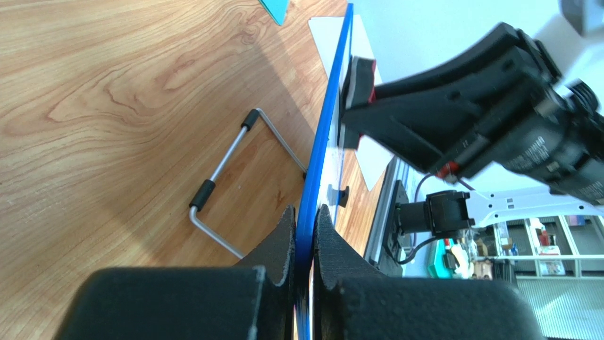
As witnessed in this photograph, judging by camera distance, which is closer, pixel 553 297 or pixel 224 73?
pixel 224 73

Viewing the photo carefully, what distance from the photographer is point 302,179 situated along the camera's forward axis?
0.39 metres

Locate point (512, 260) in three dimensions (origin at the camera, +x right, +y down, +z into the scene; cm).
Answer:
(247.4, 104.7, 364.1)

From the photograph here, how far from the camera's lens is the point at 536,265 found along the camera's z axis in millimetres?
3487

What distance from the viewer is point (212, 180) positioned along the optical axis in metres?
0.27

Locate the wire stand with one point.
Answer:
[203, 195]

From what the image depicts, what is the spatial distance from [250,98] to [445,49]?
520mm

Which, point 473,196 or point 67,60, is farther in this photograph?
point 473,196

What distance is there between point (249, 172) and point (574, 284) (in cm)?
430.6

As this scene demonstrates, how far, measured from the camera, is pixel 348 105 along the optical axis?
0.753ft

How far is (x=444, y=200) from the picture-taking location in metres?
0.56

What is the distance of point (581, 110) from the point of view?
20.3 cm

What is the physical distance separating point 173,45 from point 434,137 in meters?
0.22

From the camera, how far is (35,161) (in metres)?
0.17

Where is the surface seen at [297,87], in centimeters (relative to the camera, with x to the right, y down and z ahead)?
(-1.2, -11.6, 41.6)

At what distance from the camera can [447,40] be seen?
645mm

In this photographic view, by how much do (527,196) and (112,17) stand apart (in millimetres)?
575

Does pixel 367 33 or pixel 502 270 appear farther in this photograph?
pixel 502 270
